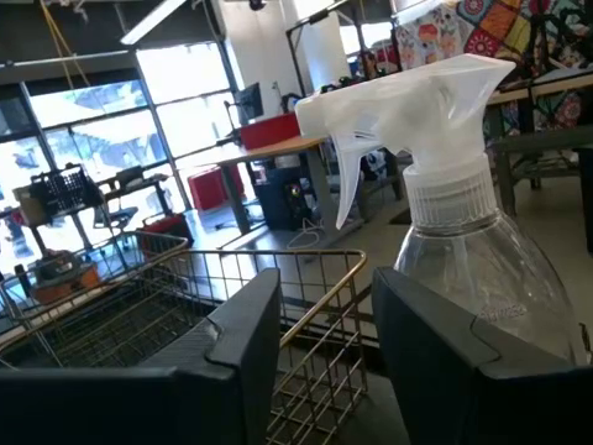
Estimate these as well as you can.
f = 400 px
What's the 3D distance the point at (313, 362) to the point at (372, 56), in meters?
about 5.50 meters

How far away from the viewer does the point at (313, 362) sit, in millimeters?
about 405 millimeters

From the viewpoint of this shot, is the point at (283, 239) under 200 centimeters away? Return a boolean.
false

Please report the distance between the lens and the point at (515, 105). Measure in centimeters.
about 285 centimeters

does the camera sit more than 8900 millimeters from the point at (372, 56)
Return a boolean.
false

